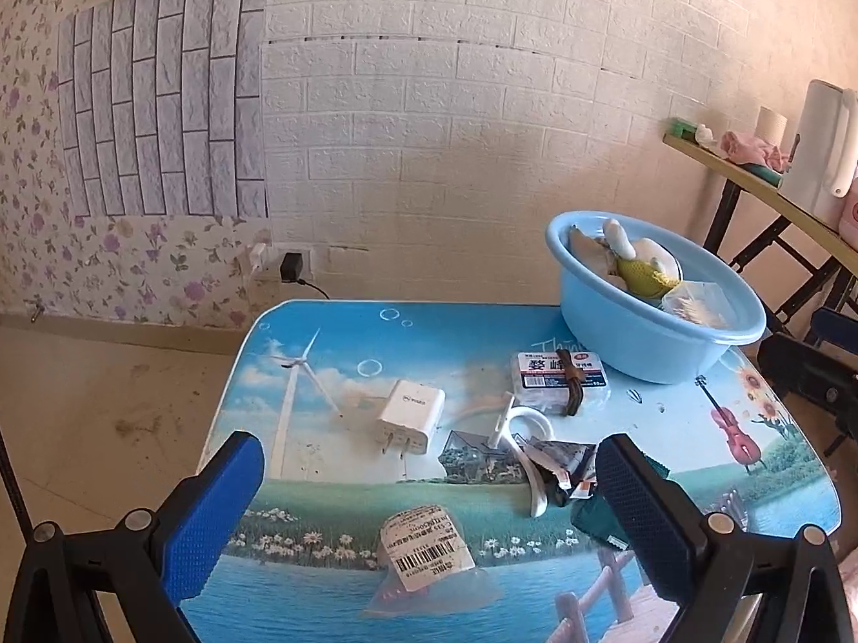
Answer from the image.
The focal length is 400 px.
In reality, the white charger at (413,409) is 3.9 centimeters wide.
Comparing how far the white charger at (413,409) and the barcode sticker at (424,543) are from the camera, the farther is the white charger.
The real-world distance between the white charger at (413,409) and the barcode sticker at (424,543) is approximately 10.4 centimeters.
